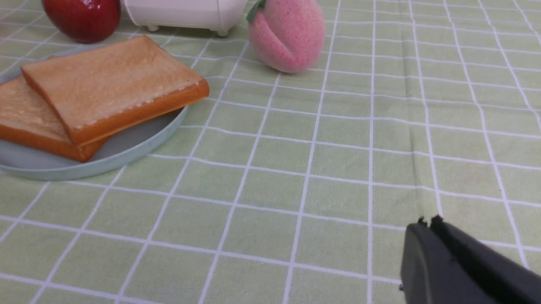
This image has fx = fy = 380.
1. Verify: point 497,50 has smaller depth from the camera than the plate seen at 140,141. Answer yes or no.
No.
2. What depth would a depth sensor at the camera report for point 497,17? Give it in m. Roughly is fine. Number only.
0.50
3. Estimate depth: point 288,199. Give it in m. Roughly is fine. Number only.
0.28
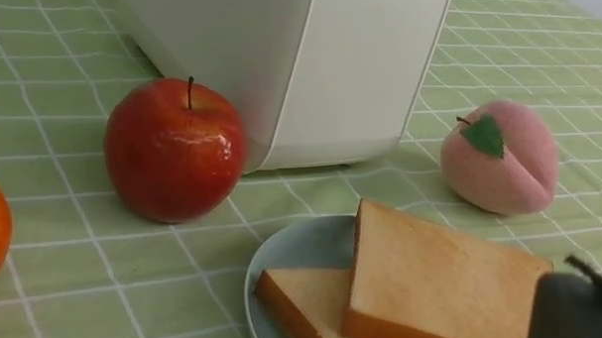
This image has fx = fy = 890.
4. Verify: point 340,135 has smaller depth from the camera than the toast seen at 440,285. Answer yes or no.
No.
5. What depth would a depth sensor at the camera report for point 339,197? Give it in m. Roughly is fine. Number only.
0.61
6. Estimate depth: point 0,136. Give it in m. Roughly is fine. Number only.
0.54
